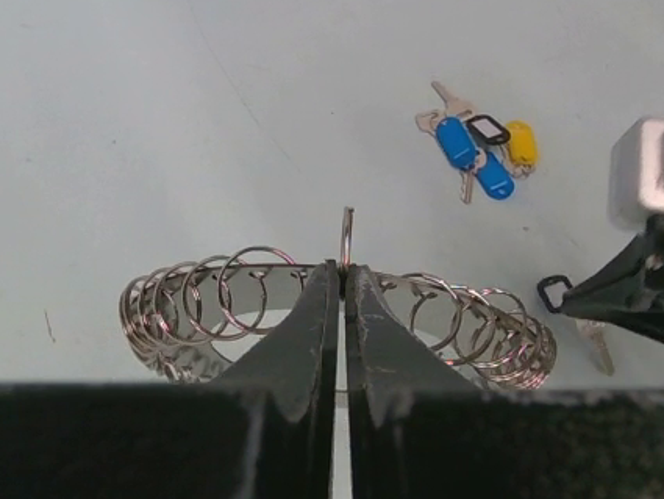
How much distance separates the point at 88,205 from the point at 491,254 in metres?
0.294

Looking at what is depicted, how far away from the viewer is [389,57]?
537 mm

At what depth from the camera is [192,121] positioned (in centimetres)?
49.2

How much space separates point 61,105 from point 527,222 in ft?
1.256

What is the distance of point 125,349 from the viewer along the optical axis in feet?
1.290

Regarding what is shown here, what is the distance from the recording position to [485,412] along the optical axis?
0.113ft

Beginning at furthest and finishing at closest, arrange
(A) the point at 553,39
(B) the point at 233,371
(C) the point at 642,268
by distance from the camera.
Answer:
(A) the point at 553,39 > (C) the point at 642,268 > (B) the point at 233,371

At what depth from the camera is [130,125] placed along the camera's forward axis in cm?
48.8

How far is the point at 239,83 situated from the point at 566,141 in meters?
0.278

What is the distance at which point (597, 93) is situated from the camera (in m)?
0.523

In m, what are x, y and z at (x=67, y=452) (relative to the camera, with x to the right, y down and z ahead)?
(-0.014, 0.011, 0.034)

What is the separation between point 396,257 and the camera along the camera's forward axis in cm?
43.3

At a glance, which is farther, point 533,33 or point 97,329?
point 533,33

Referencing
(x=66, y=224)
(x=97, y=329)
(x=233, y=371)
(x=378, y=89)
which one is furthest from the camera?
(x=378, y=89)

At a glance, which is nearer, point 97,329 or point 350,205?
point 97,329

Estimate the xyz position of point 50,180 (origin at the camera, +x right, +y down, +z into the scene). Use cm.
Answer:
(-21.0, -5.2, 45.9)

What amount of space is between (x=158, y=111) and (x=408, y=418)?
1.637 feet

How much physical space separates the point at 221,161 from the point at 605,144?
31.4 cm

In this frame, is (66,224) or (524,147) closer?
(66,224)

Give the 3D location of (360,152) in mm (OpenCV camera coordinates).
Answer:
(23, -77, 481)

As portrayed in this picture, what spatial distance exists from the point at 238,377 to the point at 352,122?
43.1cm

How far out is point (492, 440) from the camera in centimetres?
3.4

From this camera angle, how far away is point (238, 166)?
47.0 centimetres
